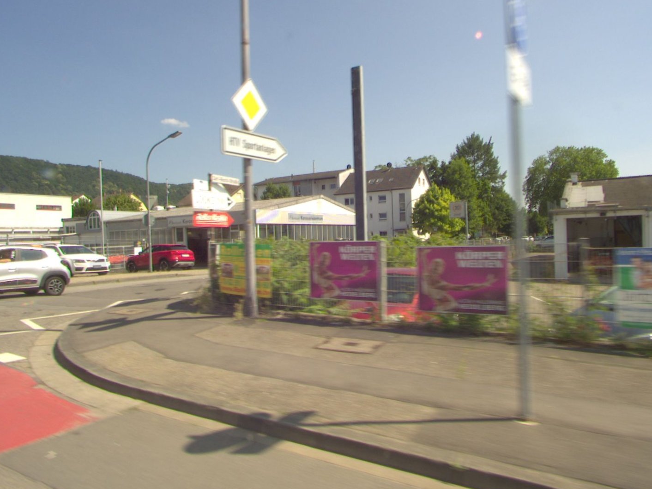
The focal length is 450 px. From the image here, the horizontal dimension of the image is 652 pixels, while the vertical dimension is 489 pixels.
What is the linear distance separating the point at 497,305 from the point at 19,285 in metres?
13.1

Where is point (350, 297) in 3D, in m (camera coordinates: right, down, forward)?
(0.37, 0.75, 6.69)

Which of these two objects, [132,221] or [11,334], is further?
[132,221]

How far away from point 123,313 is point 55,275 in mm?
7580

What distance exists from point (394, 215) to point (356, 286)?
64.3 m

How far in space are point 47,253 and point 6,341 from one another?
26.1 feet

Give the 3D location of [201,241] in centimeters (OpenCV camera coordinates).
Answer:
(-1483, -32, 5415)

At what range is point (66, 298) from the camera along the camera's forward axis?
39.4ft

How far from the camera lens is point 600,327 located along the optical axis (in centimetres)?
516

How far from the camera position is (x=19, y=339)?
673cm

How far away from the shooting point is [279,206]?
3993 centimetres

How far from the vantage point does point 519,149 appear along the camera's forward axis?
3.35m

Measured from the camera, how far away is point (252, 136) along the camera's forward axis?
23.4ft

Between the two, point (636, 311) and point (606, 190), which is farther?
point (606, 190)

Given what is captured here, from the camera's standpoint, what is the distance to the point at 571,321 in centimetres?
538

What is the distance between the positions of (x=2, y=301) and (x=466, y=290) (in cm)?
1168

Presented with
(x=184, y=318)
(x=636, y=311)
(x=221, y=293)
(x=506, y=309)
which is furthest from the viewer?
(x=221, y=293)

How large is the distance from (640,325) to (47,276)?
14.6 meters

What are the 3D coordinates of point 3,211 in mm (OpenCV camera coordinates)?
(-53305, -5283, 75157)

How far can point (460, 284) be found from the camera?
585 cm

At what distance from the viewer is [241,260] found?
771 centimetres

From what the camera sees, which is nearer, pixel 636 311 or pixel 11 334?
pixel 636 311

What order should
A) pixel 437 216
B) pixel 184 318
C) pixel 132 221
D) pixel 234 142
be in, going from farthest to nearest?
pixel 437 216
pixel 132 221
pixel 184 318
pixel 234 142
